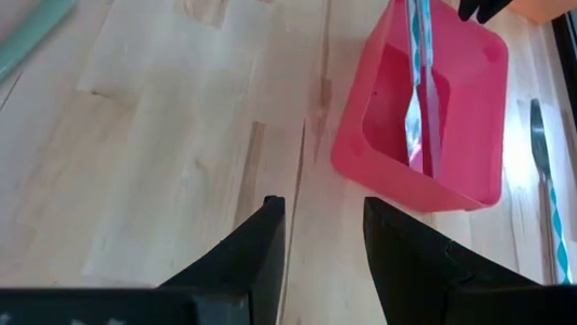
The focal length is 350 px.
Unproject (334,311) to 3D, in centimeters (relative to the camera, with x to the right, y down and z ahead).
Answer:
(3.4, 11.0, 26.1)

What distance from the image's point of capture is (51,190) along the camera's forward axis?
0.229m

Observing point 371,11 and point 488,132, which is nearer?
point 488,132

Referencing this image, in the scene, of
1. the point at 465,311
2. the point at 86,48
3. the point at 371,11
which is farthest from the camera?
the point at 371,11

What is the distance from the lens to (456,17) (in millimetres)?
326

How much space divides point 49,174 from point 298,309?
190 millimetres

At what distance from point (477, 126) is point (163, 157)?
0.896 feet

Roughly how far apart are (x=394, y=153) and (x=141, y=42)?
23.7 cm

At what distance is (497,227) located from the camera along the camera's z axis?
336mm

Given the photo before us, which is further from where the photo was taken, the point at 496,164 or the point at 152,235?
the point at 496,164

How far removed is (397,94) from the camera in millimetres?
352

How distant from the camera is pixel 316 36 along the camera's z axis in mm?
344

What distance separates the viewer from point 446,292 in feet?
0.204

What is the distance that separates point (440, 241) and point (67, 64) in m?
0.280

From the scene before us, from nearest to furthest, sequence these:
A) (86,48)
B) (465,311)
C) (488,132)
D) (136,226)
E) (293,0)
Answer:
1. (465,311)
2. (136,226)
3. (86,48)
4. (488,132)
5. (293,0)

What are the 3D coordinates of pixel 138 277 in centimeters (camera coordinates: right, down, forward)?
(-9.5, 7.3, 22.9)

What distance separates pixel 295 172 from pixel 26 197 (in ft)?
0.595

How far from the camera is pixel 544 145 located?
0.398 meters

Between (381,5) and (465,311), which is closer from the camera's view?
(465,311)

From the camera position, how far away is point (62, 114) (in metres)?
0.246

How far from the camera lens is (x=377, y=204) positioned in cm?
10.1

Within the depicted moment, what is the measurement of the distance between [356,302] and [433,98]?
0.191 m

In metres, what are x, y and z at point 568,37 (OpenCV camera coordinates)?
(0.387, -0.172, 0.467)
